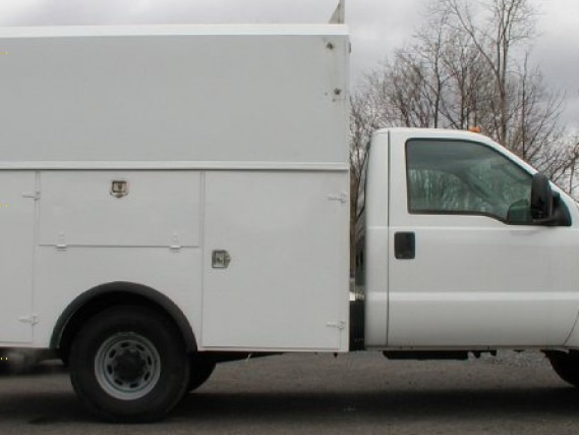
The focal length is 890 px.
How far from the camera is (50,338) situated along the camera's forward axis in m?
7.03

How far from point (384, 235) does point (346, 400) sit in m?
2.16

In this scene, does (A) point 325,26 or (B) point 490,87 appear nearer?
(A) point 325,26

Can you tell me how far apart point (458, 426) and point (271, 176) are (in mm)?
2458

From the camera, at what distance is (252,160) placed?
22.7 feet

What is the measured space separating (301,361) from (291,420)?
4.59m

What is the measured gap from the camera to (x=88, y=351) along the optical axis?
706 cm

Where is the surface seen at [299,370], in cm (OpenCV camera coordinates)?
(13, 190, 1094)

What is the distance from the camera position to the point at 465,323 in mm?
6911

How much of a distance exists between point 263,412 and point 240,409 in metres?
0.27

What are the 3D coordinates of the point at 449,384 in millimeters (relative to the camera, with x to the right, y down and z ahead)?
(1698, 1773, 9314)

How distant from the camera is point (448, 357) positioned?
7276 mm

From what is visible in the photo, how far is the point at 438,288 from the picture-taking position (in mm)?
6897

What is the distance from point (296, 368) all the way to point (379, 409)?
3.41 metres

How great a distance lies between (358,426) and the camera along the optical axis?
23.1 ft

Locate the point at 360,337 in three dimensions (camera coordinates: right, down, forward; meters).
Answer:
(0.57, 0.96, 7.06)

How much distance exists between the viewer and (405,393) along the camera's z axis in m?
8.71

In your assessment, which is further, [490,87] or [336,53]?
[490,87]

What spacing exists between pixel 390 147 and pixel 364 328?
1471mm

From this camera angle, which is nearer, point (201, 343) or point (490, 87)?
point (201, 343)

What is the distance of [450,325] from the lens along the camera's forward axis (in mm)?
6914
